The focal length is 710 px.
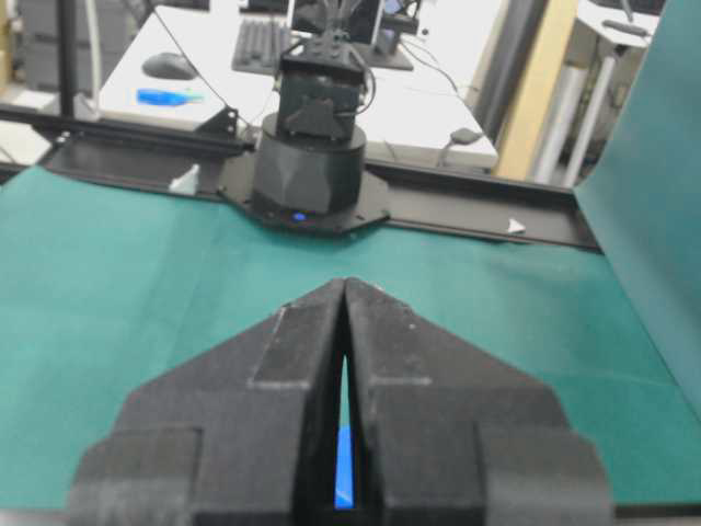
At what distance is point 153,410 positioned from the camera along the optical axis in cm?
8.5

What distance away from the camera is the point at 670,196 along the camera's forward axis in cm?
64.4

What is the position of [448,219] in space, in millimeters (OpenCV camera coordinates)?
(126, -66, 868)

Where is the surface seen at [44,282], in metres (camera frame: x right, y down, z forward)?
(-0.264, 0.008, 0.625)

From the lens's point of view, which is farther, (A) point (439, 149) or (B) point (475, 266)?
(A) point (439, 149)

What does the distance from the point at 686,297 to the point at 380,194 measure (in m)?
0.35

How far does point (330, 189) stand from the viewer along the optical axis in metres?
0.74

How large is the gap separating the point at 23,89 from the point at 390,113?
2342 mm

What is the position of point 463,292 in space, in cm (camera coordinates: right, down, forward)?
(12.2, 1.9, 73.1)

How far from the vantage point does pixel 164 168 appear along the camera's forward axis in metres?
0.86

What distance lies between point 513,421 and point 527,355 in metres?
0.59

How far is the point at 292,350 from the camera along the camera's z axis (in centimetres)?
10.9

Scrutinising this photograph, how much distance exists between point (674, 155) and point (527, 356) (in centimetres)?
22.2

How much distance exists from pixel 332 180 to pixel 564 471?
672 millimetres

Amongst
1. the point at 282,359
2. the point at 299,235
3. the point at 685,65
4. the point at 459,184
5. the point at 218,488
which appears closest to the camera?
the point at 218,488

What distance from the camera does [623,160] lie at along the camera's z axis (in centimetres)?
73.8

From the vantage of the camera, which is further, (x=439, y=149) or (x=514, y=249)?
(x=439, y=149)

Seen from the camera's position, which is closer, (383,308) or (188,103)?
(383,308)

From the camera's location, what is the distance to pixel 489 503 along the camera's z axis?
0.257 feet

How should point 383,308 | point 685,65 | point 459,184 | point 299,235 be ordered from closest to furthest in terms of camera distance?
point 383,308 → point 685,65 → point 299,235 → point 459,184

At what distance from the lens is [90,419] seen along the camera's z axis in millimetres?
500

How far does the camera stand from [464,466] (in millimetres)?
78

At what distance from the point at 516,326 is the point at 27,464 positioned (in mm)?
445
